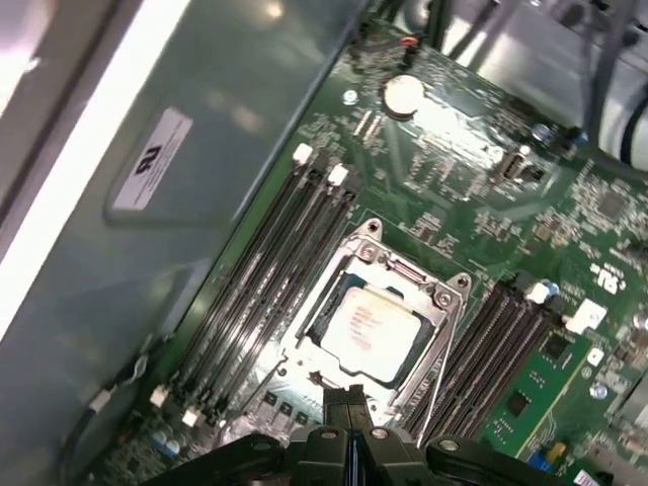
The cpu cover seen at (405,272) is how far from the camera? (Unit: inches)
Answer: 8.2 inches
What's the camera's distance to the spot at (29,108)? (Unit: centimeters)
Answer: 6.7 centimeters
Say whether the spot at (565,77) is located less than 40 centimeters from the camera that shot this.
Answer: yep
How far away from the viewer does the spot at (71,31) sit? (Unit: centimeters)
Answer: 6.6 centimeters
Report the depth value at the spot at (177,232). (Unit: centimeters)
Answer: 15.4 centimeters
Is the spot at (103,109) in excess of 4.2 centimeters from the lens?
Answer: yep
